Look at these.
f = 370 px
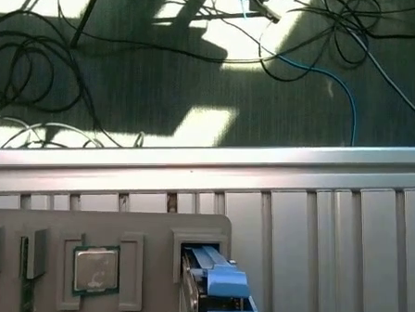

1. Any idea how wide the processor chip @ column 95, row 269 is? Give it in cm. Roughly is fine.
3
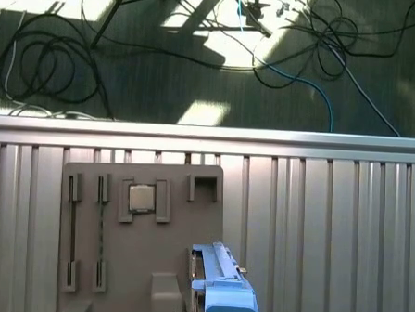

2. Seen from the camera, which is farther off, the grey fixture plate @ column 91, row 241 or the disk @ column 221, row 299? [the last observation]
grey fixture plate
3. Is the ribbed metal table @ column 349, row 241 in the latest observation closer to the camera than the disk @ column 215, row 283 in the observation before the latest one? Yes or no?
No.
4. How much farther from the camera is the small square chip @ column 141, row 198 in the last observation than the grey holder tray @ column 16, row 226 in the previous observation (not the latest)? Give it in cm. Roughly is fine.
18
